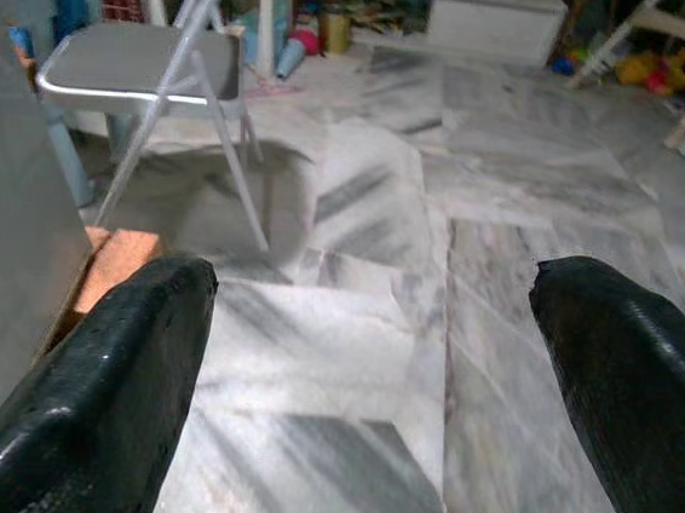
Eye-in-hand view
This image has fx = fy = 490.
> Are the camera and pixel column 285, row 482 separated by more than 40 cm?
yes
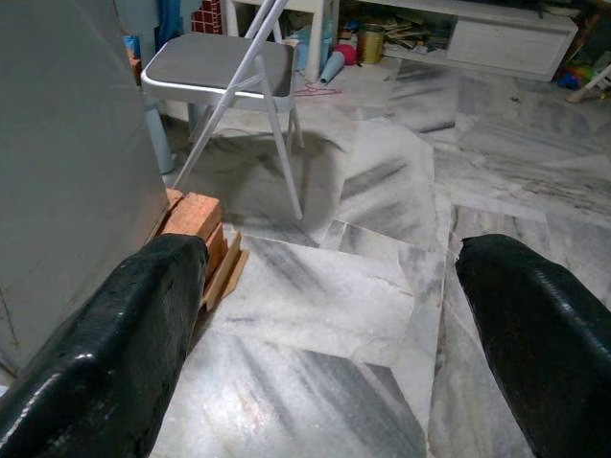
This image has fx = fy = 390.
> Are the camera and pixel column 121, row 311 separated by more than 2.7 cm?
yes
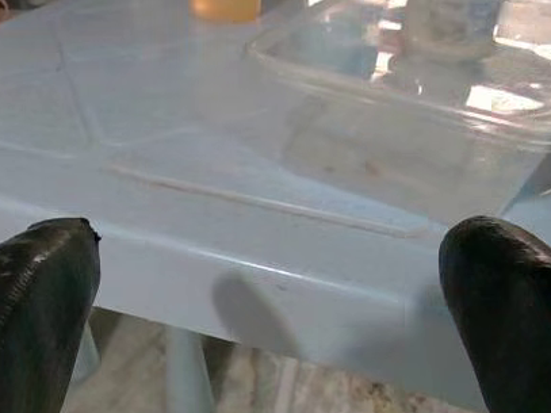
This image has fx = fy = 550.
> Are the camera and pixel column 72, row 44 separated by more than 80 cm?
no
